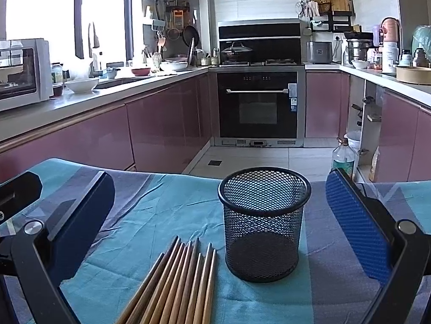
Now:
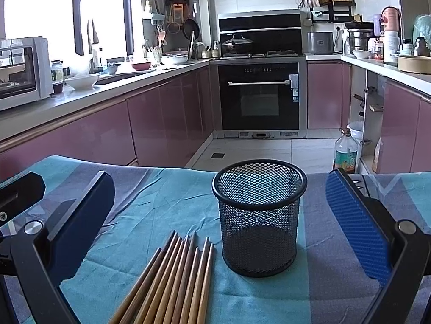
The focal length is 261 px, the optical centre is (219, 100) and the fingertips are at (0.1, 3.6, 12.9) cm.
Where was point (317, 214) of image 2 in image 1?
[318, 221]
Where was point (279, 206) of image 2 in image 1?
[283, 212]
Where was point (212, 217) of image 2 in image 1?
[215, 223]
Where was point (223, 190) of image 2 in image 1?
[229, 196]
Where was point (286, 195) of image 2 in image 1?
[290, 202]
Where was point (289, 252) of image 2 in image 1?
[291, 258]
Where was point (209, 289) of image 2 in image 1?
[213, 294]
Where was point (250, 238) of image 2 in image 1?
[253, 244]
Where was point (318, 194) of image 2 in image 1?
[320, 202]
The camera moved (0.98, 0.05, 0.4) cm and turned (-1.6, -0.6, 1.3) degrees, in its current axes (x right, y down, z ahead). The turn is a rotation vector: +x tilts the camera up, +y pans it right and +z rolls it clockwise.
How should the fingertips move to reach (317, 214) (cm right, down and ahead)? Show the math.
Match in image 1: (318, 221)
Lens distortion: too large to triangulate
Depth by eye ≈ 29.5 cm
Right of the camera ≈ 12.6 cm
Down from the camera ≈ 14.6 cm
From the fingertips = (right, down, depth) − fingertips = (12.6, 14.6, 29.5) − (0.1, 3.6, 12.9) = (12.5, 11.0, 16.6) cm
Between the fingers? no
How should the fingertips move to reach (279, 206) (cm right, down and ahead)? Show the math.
Match in image 1: (283, 212)
Lens distortion: too large to triangulate
Depth by eye ≈ 19.2 cm
Right of the camera ≈ 4.8 cm
Down from the camera ≈ 8.4 cm
From the fingertips = (right, down, depth) − fingertips = (4.8, 8.4, 19.2) − (0.1, 3.6, 12.9) = (4.7, 4.8, 6.3) cm
Between the fingers? no
